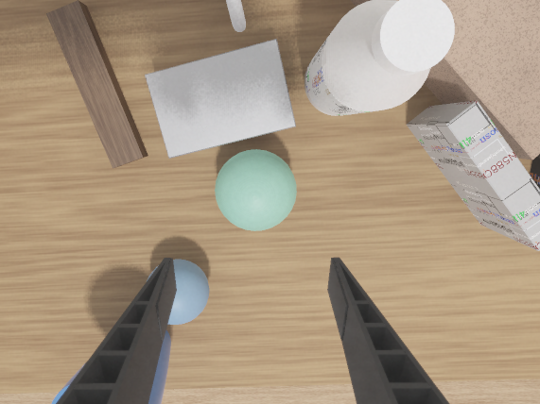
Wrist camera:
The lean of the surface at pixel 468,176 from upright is 0 degrees.
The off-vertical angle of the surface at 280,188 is 52 degrees.
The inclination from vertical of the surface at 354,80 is 25 degrees.
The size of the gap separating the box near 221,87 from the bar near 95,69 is 1.1 inches.
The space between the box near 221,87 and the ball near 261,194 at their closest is 0.4 inches.
